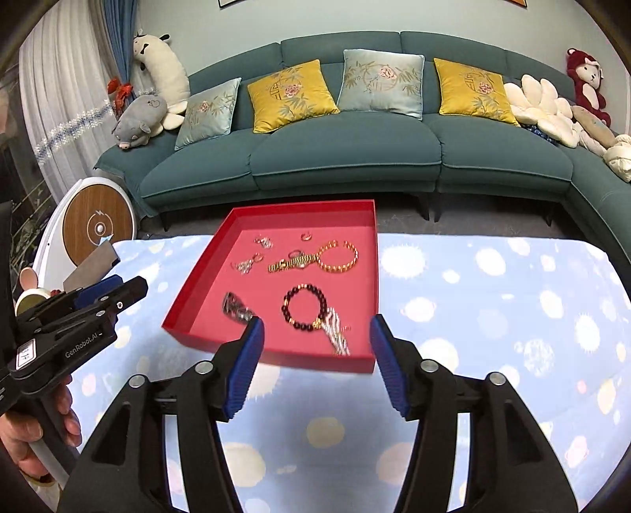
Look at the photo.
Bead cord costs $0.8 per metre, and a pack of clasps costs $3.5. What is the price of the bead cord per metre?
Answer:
$0.8 per metre
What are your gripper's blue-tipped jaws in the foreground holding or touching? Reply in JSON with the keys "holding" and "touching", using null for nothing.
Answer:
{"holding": null, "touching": null}
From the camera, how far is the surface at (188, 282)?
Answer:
That's 11.3 in.
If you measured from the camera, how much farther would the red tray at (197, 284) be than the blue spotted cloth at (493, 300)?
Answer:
2.6 in more distance.
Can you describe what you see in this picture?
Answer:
A red tray of jewellery sits on a blue spotted cloth in front of a curved green sofa with cushions and plush toys, with black gripper jaws in the foreground.
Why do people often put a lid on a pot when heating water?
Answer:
A lid keeps the heat in, so the water boils sooner and less energy is used.
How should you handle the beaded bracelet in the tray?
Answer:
Grip it gently by the beads and lift slowly, so that it doesn't get stretched or snag on the jewellery beside it.
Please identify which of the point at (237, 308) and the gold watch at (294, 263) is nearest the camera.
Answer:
The point at (237, 308) is the nearer one.
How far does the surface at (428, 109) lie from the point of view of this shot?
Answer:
The camera is 36.9 in from the surface at (428, 109).
